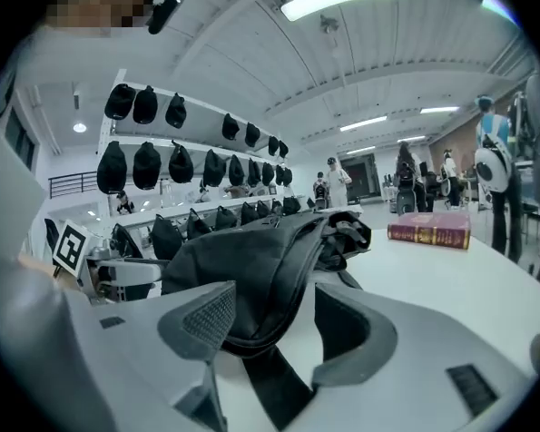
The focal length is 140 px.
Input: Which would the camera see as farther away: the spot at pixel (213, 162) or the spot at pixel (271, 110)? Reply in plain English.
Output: The spot at pixel (271, 110) is farther.
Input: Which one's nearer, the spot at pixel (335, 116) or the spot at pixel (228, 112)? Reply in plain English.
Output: That's the spot at pixel (228, 112).
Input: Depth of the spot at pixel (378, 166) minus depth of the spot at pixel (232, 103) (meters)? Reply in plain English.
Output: That's about 1.94 meters.
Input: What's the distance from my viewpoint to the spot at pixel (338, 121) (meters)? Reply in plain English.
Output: Estimated at 3.11 meters.
